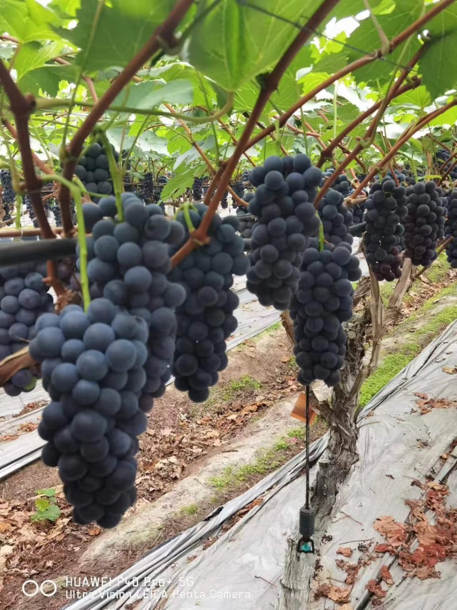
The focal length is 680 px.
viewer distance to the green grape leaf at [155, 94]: 86.1 cm
